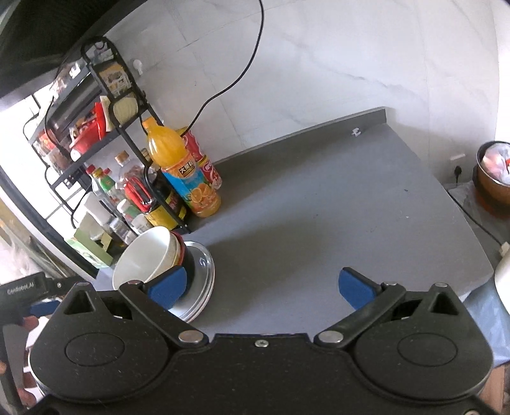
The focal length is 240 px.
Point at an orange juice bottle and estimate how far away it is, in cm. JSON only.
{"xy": [167, 149], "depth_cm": 47.8}
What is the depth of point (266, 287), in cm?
40.5
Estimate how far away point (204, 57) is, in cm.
48.8
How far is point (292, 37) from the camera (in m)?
0.46
